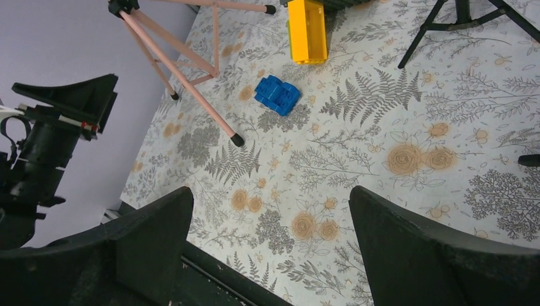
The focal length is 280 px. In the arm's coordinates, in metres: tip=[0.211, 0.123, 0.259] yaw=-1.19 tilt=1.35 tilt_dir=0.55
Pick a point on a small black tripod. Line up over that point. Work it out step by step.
Small black tripod: pixel (465, 22)
Spot straight below the gripper: (397, 239)
Offset right in the image: about 0.136 m
Offset up in the image: about 0.260 m
Image right, in the arm's axes = (cos(yaw), sin(yaw)) = (cos(-1.19), sin(-1.19)) = (0.372, -0.928)
Image up, in the arm's axes = (-sin(yaw), cos(yaw)) = (0.928, 0.372)
Move = offset right * image right + offset up * image up = 0.136 * (0.372, -0.928) + 0.260 * (0.928, 0.372) = (0.292, -0.029) m
Goal = tip + move = (0.211, 0.123) + (0.292, -0.029) = (0.503, 0.094) m
Distance to move = sqrt(0.292^2 + (-0.029)^2) = 0.293 m
Lined up already (within 0.02 m)? 0.293 >= 0.02, so no
